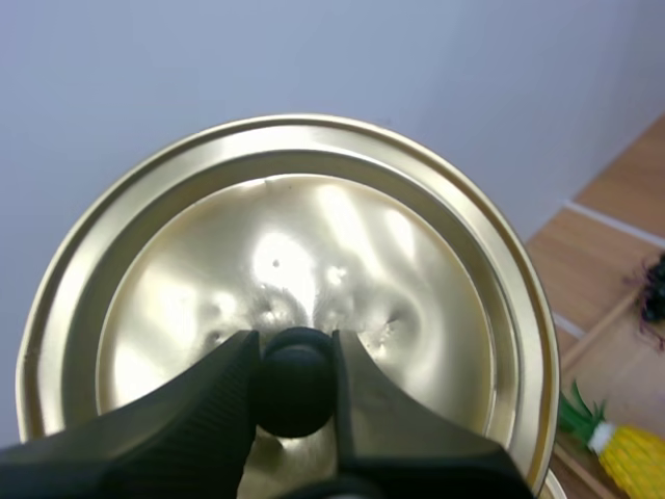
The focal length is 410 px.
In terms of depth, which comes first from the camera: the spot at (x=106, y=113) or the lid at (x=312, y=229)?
I'd say the lid at (x=312, y=229).
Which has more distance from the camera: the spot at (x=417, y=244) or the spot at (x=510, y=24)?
the spot at (x=510, y=24)
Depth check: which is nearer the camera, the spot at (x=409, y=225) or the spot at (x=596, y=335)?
The spot at (x=409, y=225) is in front.
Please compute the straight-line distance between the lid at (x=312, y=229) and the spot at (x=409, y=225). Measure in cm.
Approximately 3.8 centimetres.
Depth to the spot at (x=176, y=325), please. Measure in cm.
Looks like 14.9 centimetres.
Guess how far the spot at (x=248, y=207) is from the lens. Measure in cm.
Roughly 15.6 centimetres from the viewpoint.
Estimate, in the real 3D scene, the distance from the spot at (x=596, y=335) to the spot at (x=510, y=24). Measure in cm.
~33.9 centimetres
